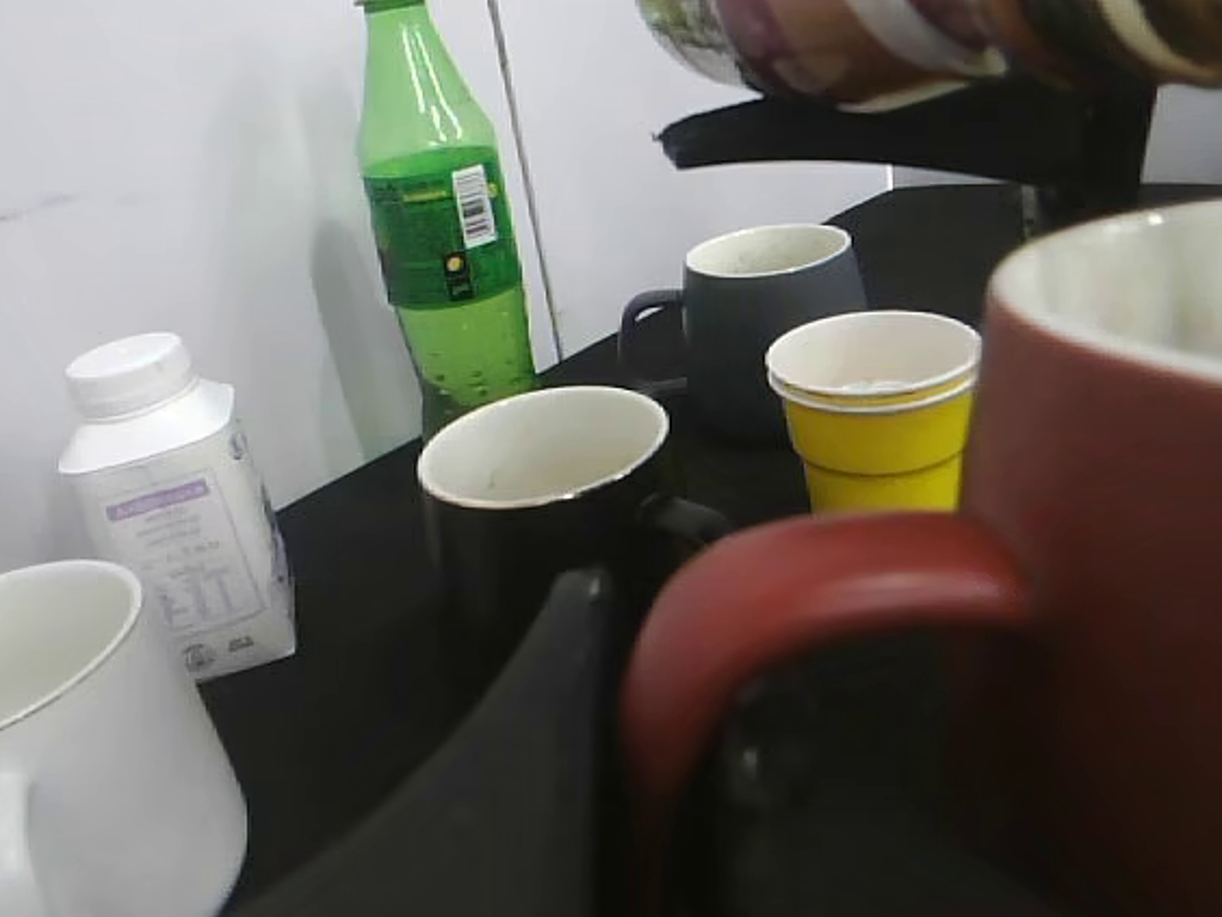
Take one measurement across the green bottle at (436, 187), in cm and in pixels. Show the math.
Real span ≈ 5.9 cm
Edges: (366, 202), (502, 174)
Span in pixels = √((502 − 366)² + (202 − 174)²) = 139 px
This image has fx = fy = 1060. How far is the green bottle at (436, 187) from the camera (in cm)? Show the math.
Depth = focal length × real span / span in pixels = 1060 × 5.9 / 139 = 45.0 cm
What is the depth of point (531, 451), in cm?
36.4
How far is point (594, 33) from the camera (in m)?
0.633
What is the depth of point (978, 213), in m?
0.772
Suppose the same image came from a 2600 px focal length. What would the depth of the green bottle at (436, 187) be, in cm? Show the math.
Depth = focal length × real span / span in pixels = 2600 × 5.9 / 139 = 110.4 cm
